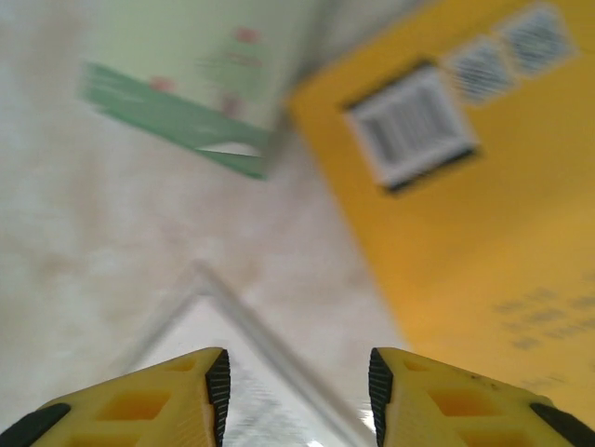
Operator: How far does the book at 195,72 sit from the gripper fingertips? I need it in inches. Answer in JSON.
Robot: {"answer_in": 4.8}
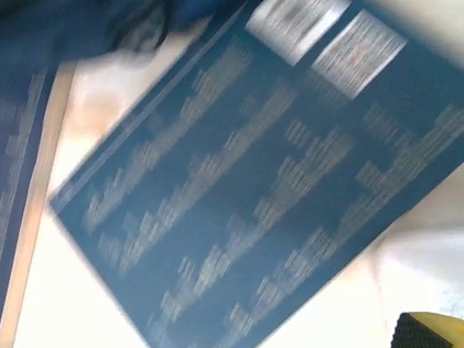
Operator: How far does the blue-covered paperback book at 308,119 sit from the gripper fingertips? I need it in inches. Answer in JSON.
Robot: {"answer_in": 5.1}
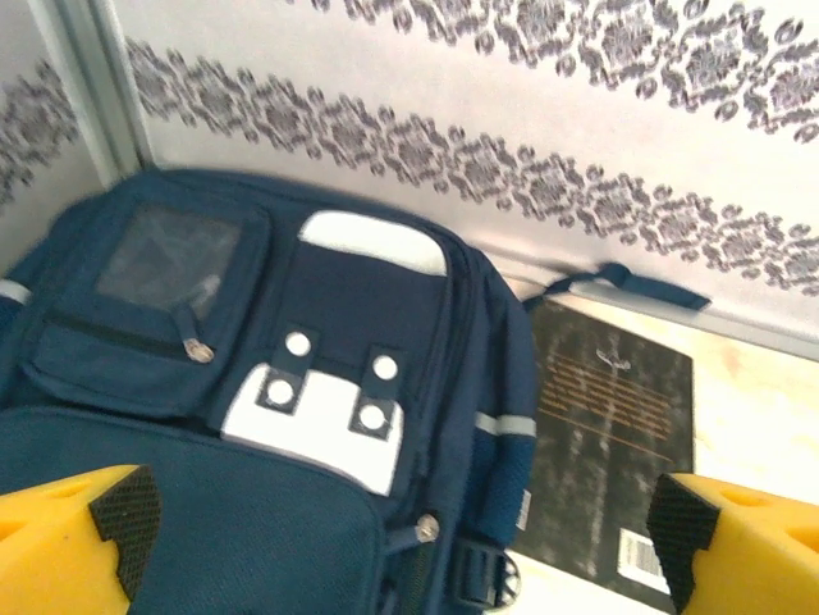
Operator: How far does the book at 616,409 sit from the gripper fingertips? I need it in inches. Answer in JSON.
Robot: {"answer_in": 13.4}
